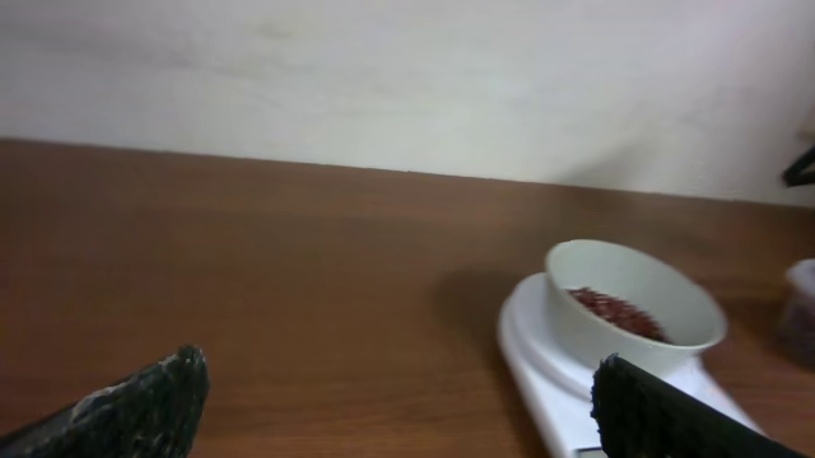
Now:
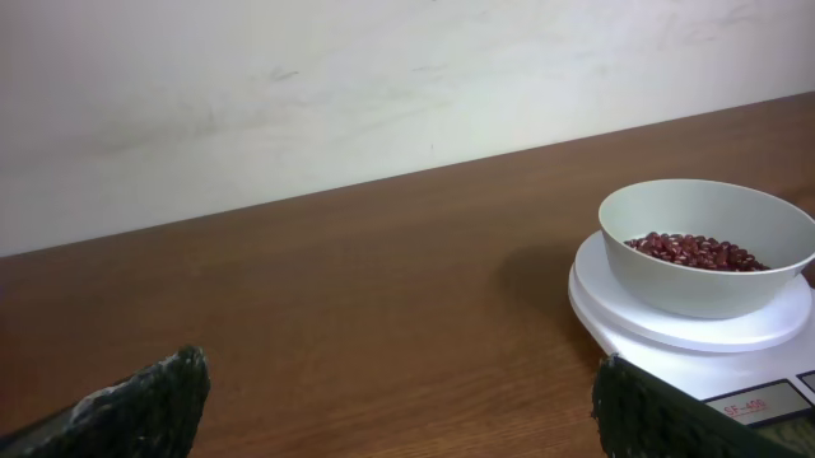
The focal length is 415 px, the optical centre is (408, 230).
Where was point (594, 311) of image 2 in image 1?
[520, 346]
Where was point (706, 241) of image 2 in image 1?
[628, 306]
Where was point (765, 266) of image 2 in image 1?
[671, 341]
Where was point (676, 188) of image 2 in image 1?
[616, 253]
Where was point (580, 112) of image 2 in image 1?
[544, 160]
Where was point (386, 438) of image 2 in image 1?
[293, 425]
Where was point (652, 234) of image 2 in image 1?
[585, 289]
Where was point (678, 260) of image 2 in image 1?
[603, 317]
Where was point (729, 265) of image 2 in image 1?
[643, 332]
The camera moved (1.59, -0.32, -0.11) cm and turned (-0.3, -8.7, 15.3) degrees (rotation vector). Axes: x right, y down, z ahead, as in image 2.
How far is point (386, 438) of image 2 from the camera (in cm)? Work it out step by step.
In image 1: (293, 425)
Lens distortion: small
Without the rotation = (293, 425) rotated by (0.3, 8.7, -15.3) degrees = (411, 433)
Disparity in x = 411 - 386 = 25 px
Pixels from centre = 411 - 408 = 3 px
Depth = (focal length * move right - pixels from centre * move ahead) / disparity = (415 * 1.59 - 3 * (-0.11)) / 25 = (659.85 - (-0.33)) / 25 = 660.18 / 25 = 26.4 cm
